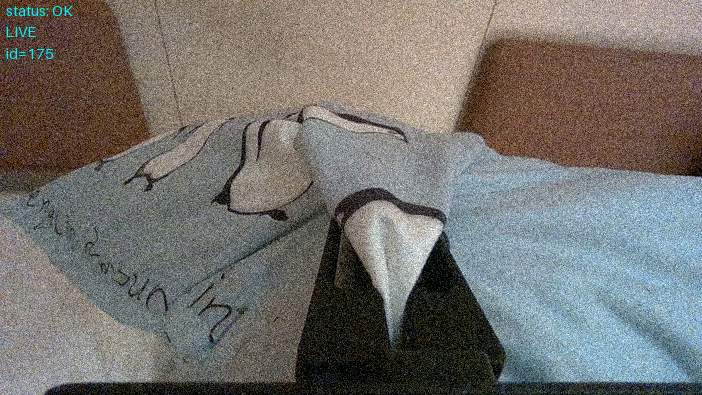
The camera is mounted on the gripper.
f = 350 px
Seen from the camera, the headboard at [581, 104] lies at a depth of 65.3 centimetres.
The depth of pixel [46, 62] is 55.4 centimetres.
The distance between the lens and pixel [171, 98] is 62.3 centimetres.
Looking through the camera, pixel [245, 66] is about 60.4 centimetres away.
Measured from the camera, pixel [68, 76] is 57.0 centimetres away.
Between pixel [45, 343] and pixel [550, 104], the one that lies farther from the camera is pixel [550, 104].
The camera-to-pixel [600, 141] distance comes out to 69.6 centimetres.
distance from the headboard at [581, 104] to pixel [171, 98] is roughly 74.6 centimetres
